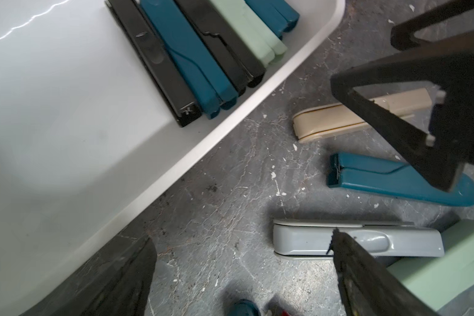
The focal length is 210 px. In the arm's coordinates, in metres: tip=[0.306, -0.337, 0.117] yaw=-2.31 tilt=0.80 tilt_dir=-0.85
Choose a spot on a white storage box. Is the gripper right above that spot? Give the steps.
White storage box: pixel (71, 146)
Spot straight below the gripper: (233, 229)
Gap right in the picture ≈ -0.150 m
Gap up in the picture ≈ 0.068 m
Picture right, in the arm's axes = (cos(yaw), sin(yaw)) = (cos(-2.31), sin(-2.31)) = (-0.674, -0.739)
Picture up, in the arm's axes = (-sin(yaw), cos(yaw)) = (0.739, -0.674)
Move = gap right * picture right + gap up * picture up = -0.150 * (-0.674, -0.739) + 0.068 * (0.739, -0.674) = (0.151, 0.065) m
New position = tip + move = (0.306, -0.337) + (0.151, 0.065) = (0.457, -0.272) m
Distance to move = sqrt(0.151^2 + 0.065^2) = 0.164 m
Lined up (within 0.02 m)? 0.164 >= 0.02, so no
